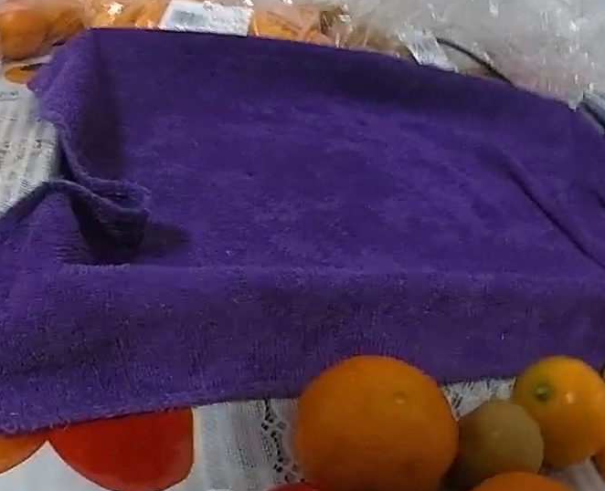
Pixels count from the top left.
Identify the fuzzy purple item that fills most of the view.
It is a purple towel or similar soft cloth.
From where the camera is, is the point at (x=43, y=200) the more distant one compared to the purple towel at (x=333, y=226)? (Y/N)
N
What's the distance to the point at (x=102, y=262) from the camera position? Tell me briefly.
Depth: 155mm.
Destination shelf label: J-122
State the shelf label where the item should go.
Shelf J-122
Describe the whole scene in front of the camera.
A purple towel with raised edges is spread across most of the view, on a surface with a white patterned covering. Round orange fruits and a smaller brownish round item sit in front of it. Clear plastic bags, some holding orange items, are behind it.
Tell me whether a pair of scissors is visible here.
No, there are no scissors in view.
